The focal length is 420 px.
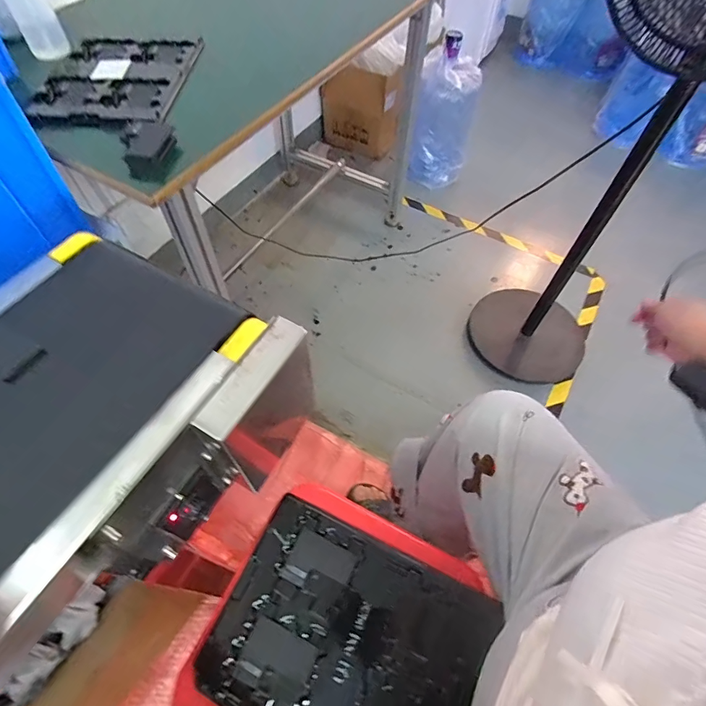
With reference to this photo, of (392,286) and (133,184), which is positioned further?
(392,286)

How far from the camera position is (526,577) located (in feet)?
1.562

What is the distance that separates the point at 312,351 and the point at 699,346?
925mm

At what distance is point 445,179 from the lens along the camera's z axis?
171.7 centimetres

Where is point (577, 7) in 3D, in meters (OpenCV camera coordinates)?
(1.080, -1.668, 2.022)

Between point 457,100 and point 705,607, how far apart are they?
1.589m

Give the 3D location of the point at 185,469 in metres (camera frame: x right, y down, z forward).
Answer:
(-0.149, 0.103, 0.374)

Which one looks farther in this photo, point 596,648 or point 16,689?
point 16,689

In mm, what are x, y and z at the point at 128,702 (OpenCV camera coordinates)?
(-435, 672, 822)

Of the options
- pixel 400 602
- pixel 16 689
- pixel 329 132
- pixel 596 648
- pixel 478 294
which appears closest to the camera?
pixel 596 648

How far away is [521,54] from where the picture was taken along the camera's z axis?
6.819ft

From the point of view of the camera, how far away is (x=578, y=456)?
0.540 meters

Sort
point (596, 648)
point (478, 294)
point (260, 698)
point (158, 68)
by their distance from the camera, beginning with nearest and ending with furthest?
point (596, 648)
point (260, 698)
point (158, 68)
point (478, 294)

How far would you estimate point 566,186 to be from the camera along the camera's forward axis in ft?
4.961

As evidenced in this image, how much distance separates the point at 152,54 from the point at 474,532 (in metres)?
0.933

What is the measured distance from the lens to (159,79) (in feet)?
2.161

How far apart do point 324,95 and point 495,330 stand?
1149 millimetres

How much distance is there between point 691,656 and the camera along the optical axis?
172 millimetres

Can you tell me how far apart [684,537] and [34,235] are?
0.693 meters

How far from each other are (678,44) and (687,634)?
2.532 feet

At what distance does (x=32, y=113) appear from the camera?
58.7 cm

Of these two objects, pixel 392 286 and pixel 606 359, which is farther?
pixel 606 359

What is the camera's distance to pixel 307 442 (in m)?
1.116
